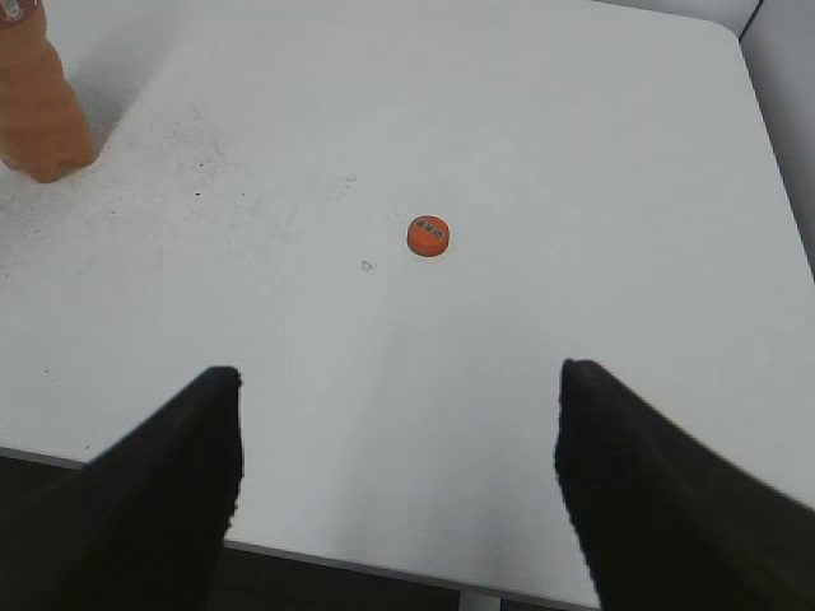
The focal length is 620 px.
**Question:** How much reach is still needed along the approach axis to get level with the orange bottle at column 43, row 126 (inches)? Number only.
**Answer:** 12

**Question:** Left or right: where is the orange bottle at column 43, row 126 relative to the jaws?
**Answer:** left

